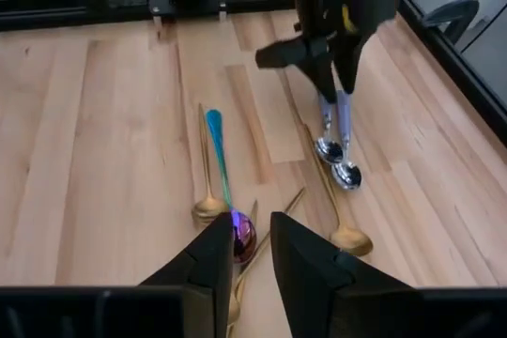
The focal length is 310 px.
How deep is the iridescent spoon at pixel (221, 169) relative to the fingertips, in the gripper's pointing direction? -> About 231 mm.
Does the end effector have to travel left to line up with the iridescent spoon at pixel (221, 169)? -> yes
